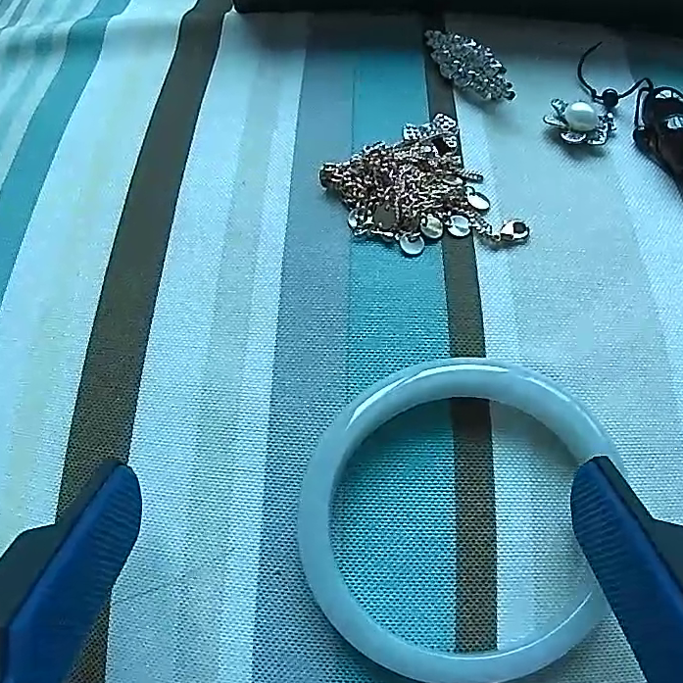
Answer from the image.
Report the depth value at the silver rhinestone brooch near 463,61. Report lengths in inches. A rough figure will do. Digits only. 7
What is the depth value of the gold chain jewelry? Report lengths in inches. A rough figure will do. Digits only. 6
